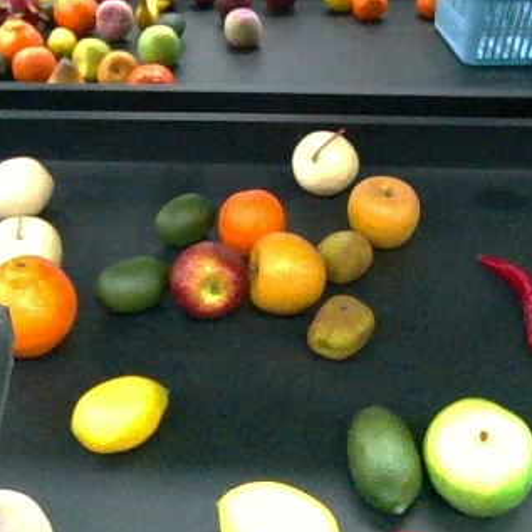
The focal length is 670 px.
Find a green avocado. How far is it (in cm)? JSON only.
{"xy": [130, 284], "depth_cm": 69.0}
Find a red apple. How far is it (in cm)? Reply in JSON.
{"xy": [208, 281], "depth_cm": 67.1}
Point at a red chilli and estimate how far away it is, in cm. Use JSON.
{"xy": [526, 301], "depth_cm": 69.6}
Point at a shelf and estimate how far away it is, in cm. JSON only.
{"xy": [475, 208], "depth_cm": 87.7}
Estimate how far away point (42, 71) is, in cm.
120.5
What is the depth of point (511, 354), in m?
0.66
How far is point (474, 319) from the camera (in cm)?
70.0
